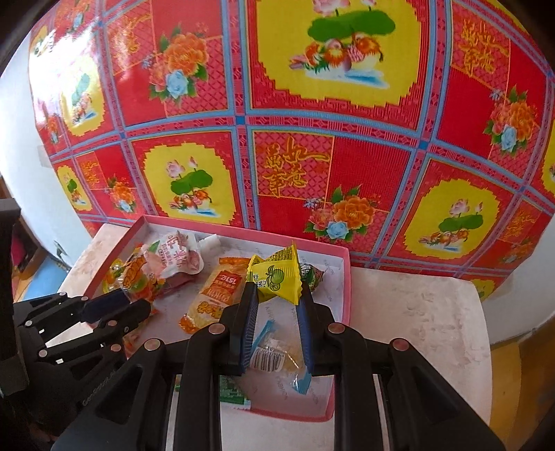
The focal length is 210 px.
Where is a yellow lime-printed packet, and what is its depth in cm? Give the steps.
Location: (276, 276)
Endpoints: (246, 280), (300, 273)
Apparent size = sqrt((300 - 246)**2 + (280 - 273)**2) = 54 px
Actual size ~ 3.0 cm
Distance from the camera = focal length * actual size / apparent size = 210 * 3.0 / 54 = 11.7 cm
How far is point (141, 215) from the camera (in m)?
0.262
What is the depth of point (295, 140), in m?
0.156
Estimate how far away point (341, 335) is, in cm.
7.2
